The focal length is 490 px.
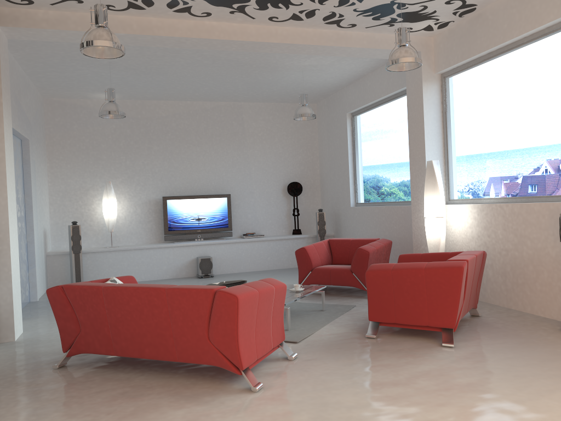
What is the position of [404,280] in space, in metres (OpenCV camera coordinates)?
(1.14, 0.64, 4.48)

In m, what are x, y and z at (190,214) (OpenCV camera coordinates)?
(-1.79, 0.08, 9.69)

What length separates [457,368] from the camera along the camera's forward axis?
369 cm

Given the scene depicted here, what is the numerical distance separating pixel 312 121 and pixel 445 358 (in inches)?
296

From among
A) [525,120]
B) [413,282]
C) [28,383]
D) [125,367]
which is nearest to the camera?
[28,383]

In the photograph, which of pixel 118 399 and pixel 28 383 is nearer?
pixel 118 399

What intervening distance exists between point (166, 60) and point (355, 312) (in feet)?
14.7

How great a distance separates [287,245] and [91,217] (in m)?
3.86

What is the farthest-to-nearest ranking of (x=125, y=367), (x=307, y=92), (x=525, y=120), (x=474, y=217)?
(x=307, y=92)
(x=474, y=217)
(x=525, y=120)
(x=125, y=367)

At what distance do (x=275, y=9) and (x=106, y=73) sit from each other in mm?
3494

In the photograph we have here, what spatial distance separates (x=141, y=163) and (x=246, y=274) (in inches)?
120

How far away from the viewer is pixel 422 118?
6650 mm

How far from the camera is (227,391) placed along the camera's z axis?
3.45 meters

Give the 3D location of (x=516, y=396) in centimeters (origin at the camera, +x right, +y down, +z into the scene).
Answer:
(152, 120, 313)

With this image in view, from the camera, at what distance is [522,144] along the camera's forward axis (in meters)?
5.43

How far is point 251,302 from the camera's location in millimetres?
3523

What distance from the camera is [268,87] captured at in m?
9.07

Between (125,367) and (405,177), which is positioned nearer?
(125,367)

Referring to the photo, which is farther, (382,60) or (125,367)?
(382,60)

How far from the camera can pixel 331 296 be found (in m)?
6.72

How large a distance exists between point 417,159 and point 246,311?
4232 millimetres

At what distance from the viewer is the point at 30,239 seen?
743 centimetres

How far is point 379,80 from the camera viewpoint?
26.6ft
